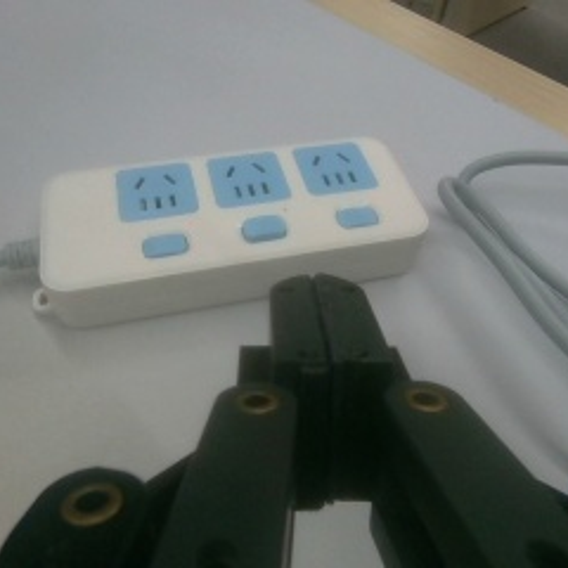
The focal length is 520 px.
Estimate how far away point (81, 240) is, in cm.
21.2
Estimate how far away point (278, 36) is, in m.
0.376
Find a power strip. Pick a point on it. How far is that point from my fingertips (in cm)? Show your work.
Where the fingertips would meet: pixel (306, 323), depth ≈ 11.2 cm
Power strip: pixel (173, 235), depth ≈ 21.5 cm
Forward = object depth − fingertip depth = 21.5 − 11.2 = 10.3 cm
Right of the fingertips ≈ -4.7 cm
Down from the fingertips ≈ -2.9 cm
Straight-line distance = √(forward² + right² + down²) = √(10.3² + (-4.7)² + (-2.9)²) = 11.7 cm
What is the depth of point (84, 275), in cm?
20.1
